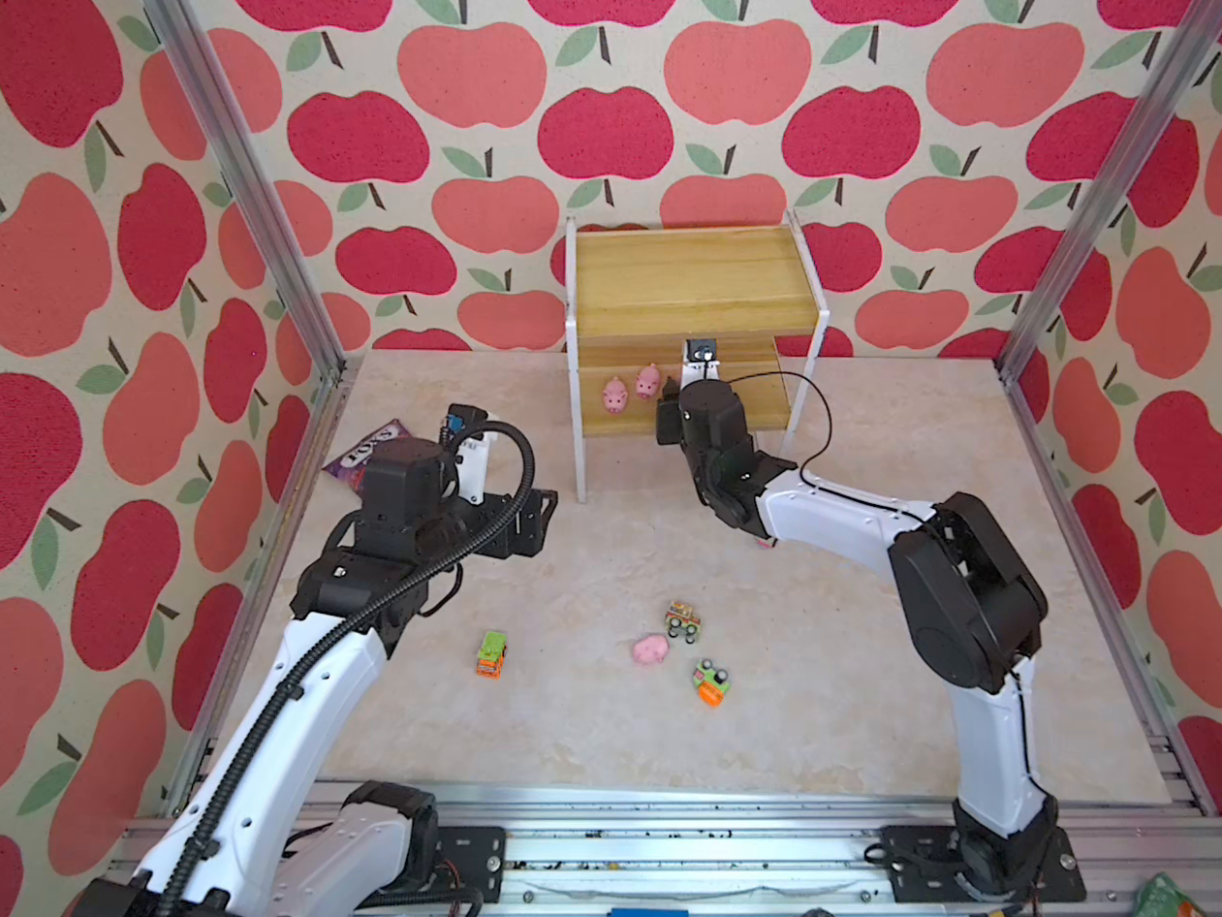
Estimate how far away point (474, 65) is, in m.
0.901
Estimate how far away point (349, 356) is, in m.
1.262
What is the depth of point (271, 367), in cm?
109.6
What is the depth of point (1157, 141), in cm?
92.9
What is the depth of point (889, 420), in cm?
115.5
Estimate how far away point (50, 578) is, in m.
0.674
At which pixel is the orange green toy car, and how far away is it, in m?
(490, 658), 0.878 m
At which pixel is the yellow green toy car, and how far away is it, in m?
(681, 620), 0.903 m
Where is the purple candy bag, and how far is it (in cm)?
(351, 465), 106.2 cm
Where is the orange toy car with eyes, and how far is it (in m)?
(711, 682), 0.860 m
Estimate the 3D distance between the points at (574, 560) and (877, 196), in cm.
68.8
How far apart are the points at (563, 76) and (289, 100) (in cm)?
35.8
